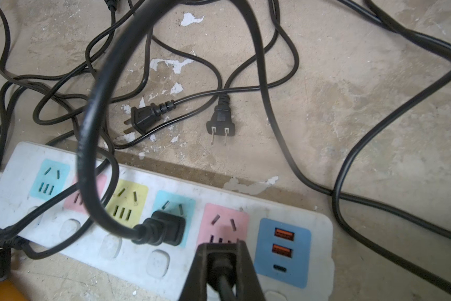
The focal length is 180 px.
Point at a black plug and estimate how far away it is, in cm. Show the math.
Pixel: (220, 126)
Endpoints: (206, 123), (231, 118)
Span in pixels = √((231 − 206)² + (123 − 118)²) = 25 px
True span ≈ 2.4 cm
Distance from the camera = focal length × true span / span in pixels = 180 × 2.4 / 25 = 17.3 cm
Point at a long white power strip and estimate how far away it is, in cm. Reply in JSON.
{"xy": [287, 235], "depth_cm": 12.4}
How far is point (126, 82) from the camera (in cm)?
22.3
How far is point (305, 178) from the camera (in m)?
0.151
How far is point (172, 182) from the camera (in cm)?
14.6
